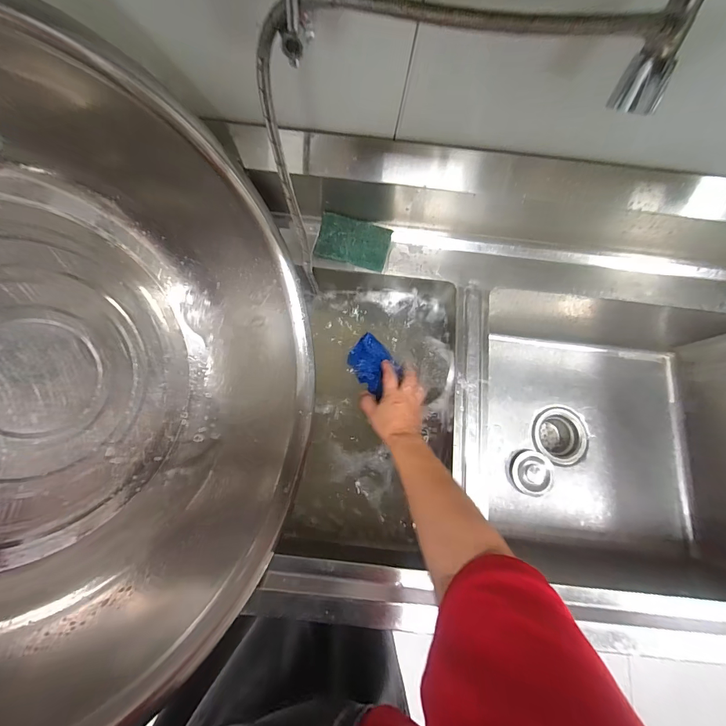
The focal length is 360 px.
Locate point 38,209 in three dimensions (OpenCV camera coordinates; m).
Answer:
(-0.380, -0.180, 0.385)

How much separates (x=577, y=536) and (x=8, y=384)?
93.4 centimetres

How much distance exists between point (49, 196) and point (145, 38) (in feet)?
0.68

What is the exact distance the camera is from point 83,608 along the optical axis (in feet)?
1.25

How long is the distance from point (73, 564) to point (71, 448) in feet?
0.43

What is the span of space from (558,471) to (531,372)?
203mm

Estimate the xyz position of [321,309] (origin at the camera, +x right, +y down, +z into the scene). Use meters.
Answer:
(-0.079, -0.102, 0.654)

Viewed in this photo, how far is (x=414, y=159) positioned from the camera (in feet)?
2.99

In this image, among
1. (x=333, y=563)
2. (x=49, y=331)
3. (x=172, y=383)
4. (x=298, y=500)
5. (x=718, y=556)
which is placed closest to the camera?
(x=49, y=331)

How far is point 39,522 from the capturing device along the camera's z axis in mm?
387

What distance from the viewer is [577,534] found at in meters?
0.74

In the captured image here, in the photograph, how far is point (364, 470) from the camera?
0.58 metres

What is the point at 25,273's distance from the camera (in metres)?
0.38

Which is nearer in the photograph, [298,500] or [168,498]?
[168,498]

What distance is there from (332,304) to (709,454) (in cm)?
77.6

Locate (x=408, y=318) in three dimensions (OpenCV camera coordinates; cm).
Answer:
(7.8, -8.1, 61.9)

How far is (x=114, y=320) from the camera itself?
0.46 meters

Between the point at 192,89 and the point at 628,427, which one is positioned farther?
the point at 628,427

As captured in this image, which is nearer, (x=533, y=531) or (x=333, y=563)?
(x=333, y=563)

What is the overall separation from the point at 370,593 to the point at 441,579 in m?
0.15

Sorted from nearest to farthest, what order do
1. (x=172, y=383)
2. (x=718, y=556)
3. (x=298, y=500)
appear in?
(x=172, y=383) < (x=298, y=500) < (x=718, y=556)

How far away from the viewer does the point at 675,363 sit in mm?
809

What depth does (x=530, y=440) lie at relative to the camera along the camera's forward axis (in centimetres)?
76.7
